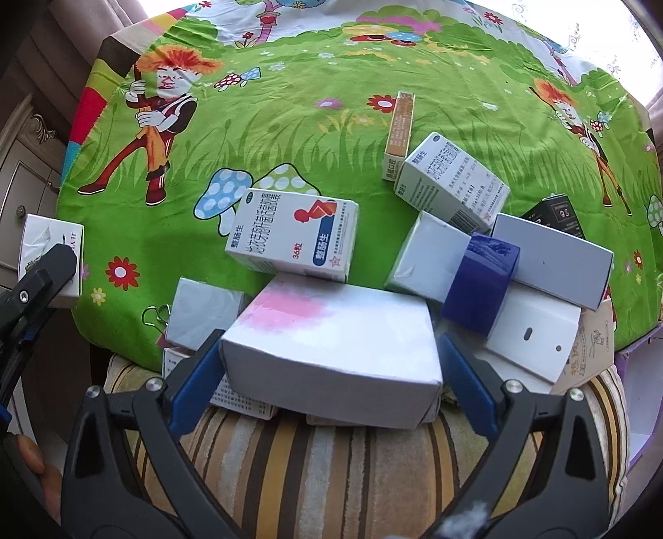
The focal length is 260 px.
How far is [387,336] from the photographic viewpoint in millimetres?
103

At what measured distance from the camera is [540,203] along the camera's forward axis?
5.55 inches

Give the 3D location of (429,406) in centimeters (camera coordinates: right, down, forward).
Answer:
(3.7, 5.8, 8.3)

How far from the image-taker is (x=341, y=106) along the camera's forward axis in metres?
0.21

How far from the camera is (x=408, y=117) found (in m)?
0.17

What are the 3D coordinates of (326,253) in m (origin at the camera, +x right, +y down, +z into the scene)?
(-0.005, -0.002, 0.128)

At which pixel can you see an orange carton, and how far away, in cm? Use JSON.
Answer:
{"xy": [400, 128], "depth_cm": 16.5}

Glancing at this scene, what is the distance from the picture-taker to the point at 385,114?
20.9 cm

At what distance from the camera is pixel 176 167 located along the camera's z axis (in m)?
0.20

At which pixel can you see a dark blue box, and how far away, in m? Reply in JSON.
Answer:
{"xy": [480, 286], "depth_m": 0.111}

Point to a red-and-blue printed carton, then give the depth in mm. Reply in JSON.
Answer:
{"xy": [294, 236], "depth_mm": 131}

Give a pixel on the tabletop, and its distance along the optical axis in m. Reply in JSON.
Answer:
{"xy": [290, 136], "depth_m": 0.203}

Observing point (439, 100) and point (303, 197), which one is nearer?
point (303, 197)

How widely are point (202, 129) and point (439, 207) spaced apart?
239mm

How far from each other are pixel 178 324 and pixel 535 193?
30.1 cm

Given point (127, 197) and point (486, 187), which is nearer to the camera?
point (486, 187)

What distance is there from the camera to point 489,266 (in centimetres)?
11.0

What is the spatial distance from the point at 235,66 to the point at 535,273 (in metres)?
0.39

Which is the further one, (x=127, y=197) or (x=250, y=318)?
(x=127, y=197)

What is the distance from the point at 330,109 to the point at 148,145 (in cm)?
20.4

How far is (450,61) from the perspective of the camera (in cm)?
24.6

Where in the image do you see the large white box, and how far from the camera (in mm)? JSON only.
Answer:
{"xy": [331, 348], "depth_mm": 94}
